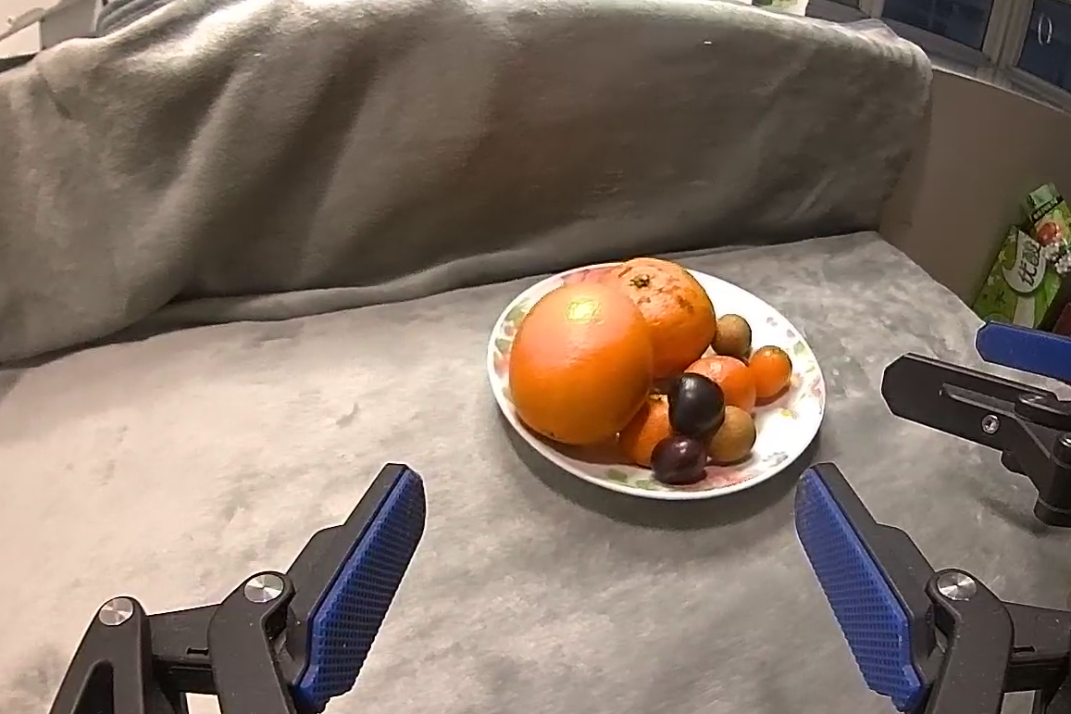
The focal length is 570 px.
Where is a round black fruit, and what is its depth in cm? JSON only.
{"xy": [695, 403], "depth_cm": 24.0}
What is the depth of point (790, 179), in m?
0.454
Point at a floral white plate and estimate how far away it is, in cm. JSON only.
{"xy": [788, 423], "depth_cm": 27.7}
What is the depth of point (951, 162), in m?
0.549
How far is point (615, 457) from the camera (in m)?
0.256
